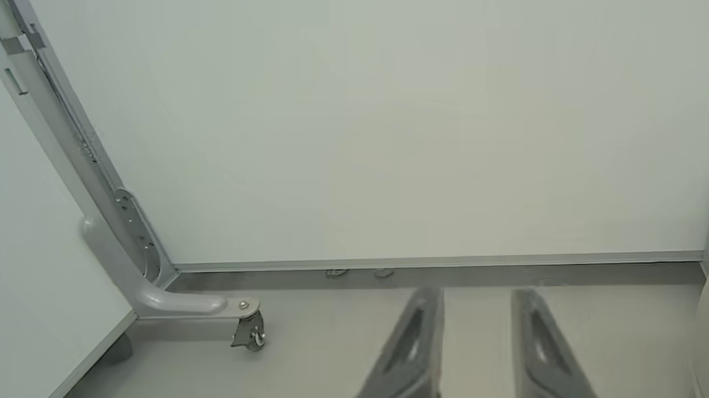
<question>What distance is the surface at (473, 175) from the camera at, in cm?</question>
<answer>Roughly 74.1cm.</answer>
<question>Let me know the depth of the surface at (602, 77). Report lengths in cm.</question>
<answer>It's 62.6cm away.</answer>
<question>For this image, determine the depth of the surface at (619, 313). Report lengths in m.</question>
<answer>Estimated at 0.701m.</answer>
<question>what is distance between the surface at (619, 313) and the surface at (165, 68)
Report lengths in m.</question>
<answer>Somewhere around 0.772m.</answer>
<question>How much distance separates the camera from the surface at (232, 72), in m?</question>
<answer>The depth is 0.787m.</answer>
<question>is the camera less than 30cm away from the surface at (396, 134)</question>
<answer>no</answer>
